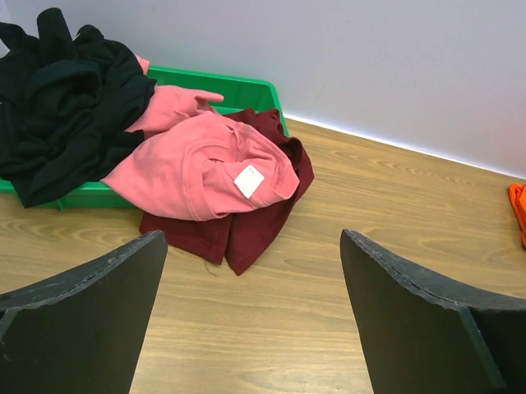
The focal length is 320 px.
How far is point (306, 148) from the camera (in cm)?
59.5
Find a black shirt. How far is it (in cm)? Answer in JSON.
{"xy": [66, 107], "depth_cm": 34.2}
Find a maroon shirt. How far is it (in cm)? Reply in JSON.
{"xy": [246, 226], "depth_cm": 41.7}
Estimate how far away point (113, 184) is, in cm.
36.7
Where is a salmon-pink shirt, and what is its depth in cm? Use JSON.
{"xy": [194, 169], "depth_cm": 37.6}
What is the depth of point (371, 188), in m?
0.583
